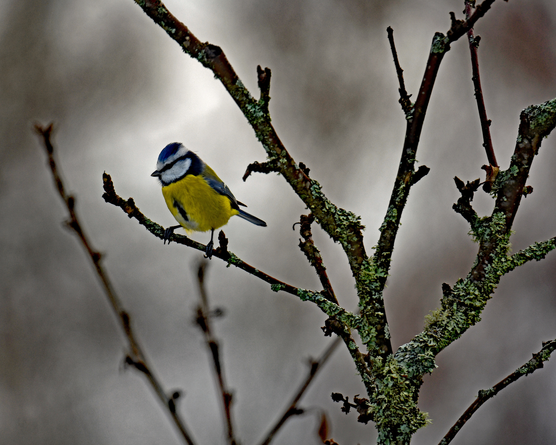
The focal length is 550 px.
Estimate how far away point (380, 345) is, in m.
0.43
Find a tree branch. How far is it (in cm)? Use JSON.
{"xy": [236, 261], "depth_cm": 48.1}
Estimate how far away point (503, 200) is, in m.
0.45
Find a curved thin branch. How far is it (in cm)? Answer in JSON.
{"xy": [315, 256], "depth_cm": 50.3}
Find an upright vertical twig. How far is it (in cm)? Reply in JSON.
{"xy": [400, 75], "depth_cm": 45.4}
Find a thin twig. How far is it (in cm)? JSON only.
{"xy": [329, 295], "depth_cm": 49.0}
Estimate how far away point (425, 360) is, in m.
0.44
